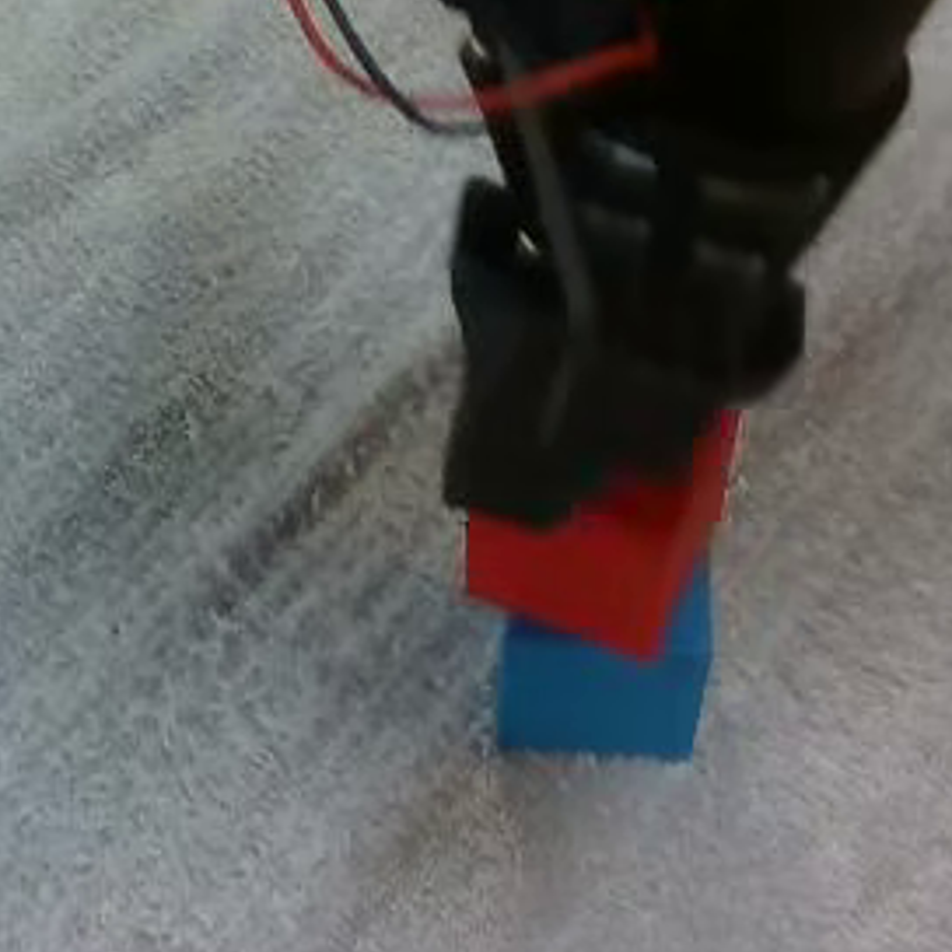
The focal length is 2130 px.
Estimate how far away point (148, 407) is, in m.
0.50
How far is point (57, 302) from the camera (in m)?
0.53
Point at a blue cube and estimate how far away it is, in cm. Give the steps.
Pixel: (572, 701)
Edges: (502, 659), (708, 659)
Span in pixels = 708 − 502 = 206 px
Physical span ≈ 3.9 cm
Distance from the camera = focal length × physical span ÷ span in pixels = 2130 × 3.9 ÷ 206 = 40.3 cm
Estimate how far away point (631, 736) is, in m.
0.43
